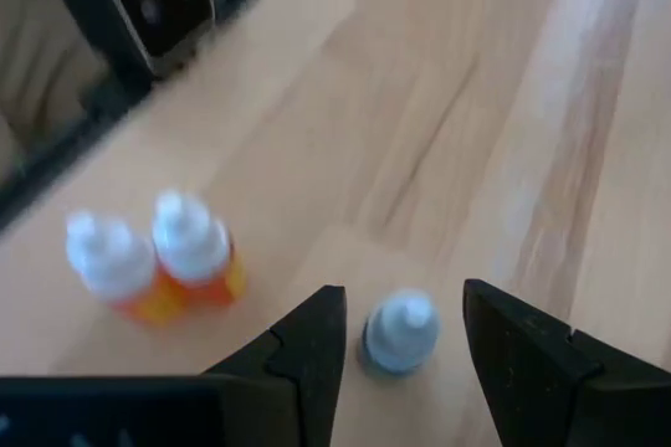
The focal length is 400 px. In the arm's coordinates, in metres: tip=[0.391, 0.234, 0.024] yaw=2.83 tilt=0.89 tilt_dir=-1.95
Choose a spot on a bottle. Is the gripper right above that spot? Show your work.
Bottle: pixel (400, 334)
Going straight down, the gripper lands at: (393, 323)
Error right in the image ≈ -0.002 m
Error up in the image ≈ -0.012 m
Image right, in the arm's axes = (cos(yaw), sin(yaw)) = (cos(2.83), sin(2.83)) = (-0.952, 0.307)
Image up, in the arm's axes = (-sin(yaw), cos(yaw)) = (-0.307, -0.952)
Move = error right · image right + error up · image up = -0.002 · (-0.952, 0.307) + (-0.012) · (-0.307, -0.952) = (0.006, 0.011) m
New position = tip + move = (0.391, 0.234) + (0.006, 0.011) = (0.397, 0.245) m
Distance to move = √(0.006² + 0.011²) = 0.013 m
Lined up (within 0.02 m)? 0.013 < 0.02, so yes
